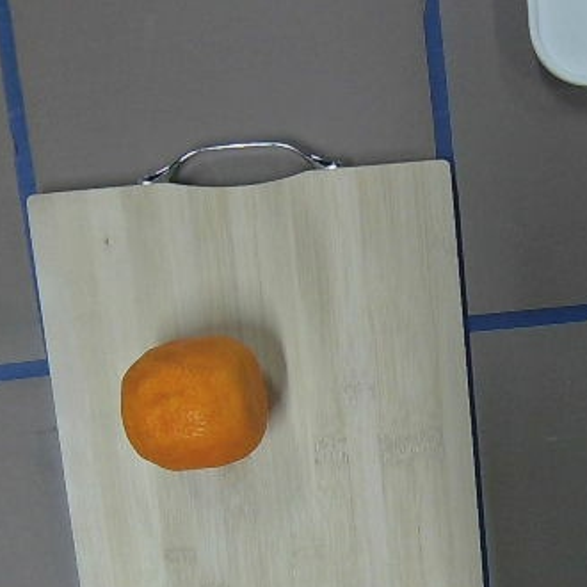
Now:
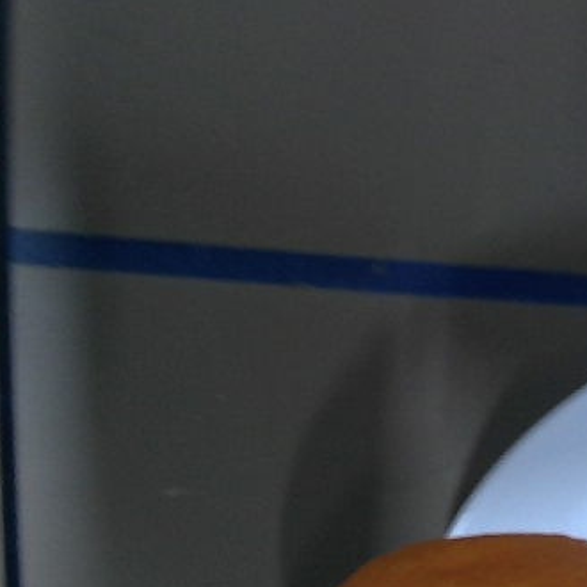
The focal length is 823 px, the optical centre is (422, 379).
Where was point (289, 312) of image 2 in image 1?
out of view
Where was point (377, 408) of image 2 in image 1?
out of view
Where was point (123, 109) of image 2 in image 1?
[515, 257]
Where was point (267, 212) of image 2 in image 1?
[579, 289]
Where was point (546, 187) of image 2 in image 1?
out of view
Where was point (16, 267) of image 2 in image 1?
[474, 334]
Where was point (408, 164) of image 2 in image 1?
out of view
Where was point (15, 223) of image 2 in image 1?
[473, 314]
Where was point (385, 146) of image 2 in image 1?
out of view
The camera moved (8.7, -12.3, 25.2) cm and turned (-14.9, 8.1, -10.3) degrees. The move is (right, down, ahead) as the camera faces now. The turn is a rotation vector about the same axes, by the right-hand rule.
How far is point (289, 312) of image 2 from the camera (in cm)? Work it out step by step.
Match in image 1: out of view, so can't triangulate
Depth ≈ 23.3 cm
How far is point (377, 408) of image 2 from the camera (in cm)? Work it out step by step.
Match in image 1: out of view, so can't triangulate
Depth ≈ 24.7 cm
